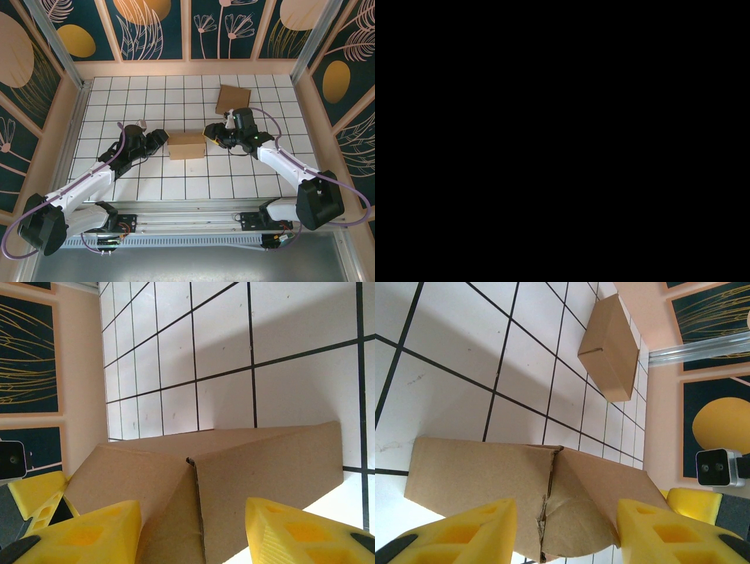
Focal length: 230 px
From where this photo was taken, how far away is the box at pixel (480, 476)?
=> 14.0 cm
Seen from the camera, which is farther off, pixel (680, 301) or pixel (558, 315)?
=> pixel (680, 301)
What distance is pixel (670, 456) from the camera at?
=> 72.7 cm
